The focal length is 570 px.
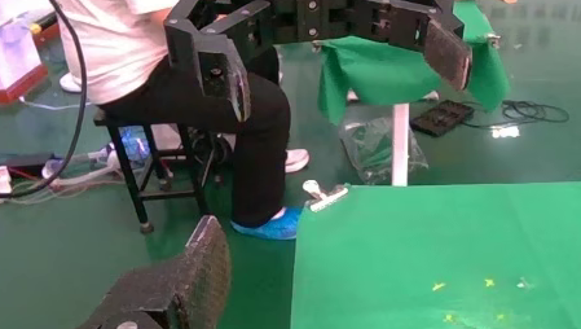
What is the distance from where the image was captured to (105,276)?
72.10 inches

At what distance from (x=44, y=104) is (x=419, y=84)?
2.010m

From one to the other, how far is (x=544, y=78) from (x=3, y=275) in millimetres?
2558

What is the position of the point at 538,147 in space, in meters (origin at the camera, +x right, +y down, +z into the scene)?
(1.070, -0.078, 2.316)

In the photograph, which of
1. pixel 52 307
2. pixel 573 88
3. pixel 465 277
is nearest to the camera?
pixel 465 277

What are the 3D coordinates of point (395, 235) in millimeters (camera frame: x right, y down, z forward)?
(150, 101, 789)

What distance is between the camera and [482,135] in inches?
95.75

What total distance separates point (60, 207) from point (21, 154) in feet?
1.466

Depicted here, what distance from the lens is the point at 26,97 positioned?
3.006 meters

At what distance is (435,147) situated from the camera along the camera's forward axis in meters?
2.383

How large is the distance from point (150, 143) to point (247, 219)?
51.1 centimetres

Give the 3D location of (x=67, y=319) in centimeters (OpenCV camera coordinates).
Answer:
(-63.1, 44.8, 170.1)

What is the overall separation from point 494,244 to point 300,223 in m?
0.281

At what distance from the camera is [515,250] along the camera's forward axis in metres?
0.735

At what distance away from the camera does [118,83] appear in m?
1.340

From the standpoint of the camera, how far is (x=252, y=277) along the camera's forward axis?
1.760 metres

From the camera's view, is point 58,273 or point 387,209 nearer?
point 387,209

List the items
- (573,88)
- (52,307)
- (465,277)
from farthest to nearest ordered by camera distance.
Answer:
(573,88)
(52,307)
(465,277)

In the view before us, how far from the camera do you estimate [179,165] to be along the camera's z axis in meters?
2.195

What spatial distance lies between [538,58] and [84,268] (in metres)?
2.549

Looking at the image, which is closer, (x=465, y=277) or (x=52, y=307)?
(x=465, y=277)

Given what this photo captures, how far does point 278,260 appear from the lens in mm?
1808
